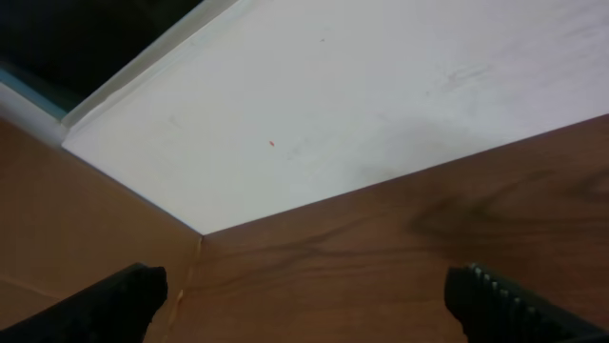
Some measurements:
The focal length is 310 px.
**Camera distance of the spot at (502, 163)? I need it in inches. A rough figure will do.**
~17 inches

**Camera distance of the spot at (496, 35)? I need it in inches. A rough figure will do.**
~13 inches

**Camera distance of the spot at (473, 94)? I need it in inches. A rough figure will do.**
~16 inches

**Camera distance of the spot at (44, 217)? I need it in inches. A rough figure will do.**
~20 inches

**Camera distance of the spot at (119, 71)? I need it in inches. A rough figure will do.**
~19 inches

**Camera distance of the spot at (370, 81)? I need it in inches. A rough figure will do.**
~16 inches

